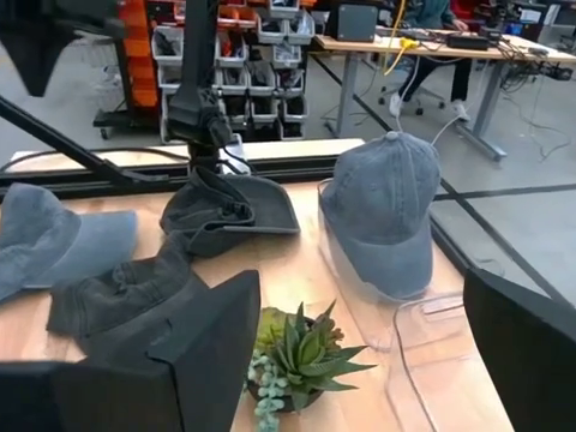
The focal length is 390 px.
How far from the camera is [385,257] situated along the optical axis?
0.46m

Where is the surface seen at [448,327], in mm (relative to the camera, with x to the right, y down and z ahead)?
(216, 149, 500)

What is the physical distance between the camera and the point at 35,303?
0.51m

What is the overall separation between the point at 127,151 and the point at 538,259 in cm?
204.3

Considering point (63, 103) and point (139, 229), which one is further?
point (63, 103)

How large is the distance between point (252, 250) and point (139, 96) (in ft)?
8.05

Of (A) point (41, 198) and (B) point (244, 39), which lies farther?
(B) point (244, 39)

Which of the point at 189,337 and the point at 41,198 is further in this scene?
the point at 41,198

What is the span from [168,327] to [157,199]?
0.68 meters

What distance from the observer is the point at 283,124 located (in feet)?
8.31

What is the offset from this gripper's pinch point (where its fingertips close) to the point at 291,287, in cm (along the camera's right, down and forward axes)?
(-1.5, 8.2, 44.4)

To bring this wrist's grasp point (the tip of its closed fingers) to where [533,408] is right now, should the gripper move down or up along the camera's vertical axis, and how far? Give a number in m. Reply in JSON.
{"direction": "down", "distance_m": 0.019}

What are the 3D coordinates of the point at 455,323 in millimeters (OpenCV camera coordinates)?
(228, 146, 506)

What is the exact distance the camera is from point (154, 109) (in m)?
2.77

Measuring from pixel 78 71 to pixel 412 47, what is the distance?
309.9 cm

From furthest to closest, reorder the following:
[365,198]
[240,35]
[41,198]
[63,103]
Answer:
[63,103] > [240,35] > [41,198] > [365,198]

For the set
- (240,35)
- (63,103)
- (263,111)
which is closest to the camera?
(240,35)

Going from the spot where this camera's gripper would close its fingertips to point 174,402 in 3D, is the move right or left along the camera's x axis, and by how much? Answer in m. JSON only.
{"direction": "left", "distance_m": 0.038}

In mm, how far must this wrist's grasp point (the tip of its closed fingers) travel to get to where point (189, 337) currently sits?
54

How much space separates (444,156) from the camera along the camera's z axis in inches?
114.54

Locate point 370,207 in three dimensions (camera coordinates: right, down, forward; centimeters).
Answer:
(10.0, -1.1, 46.0)

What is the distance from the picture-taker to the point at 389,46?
229.1 centimetres

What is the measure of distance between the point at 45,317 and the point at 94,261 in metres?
0.09

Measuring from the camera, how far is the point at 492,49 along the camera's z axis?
2.44 m

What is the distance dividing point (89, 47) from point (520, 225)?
2.98 metres

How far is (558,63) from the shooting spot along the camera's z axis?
2480mm

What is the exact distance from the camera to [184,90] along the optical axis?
65.8 cm
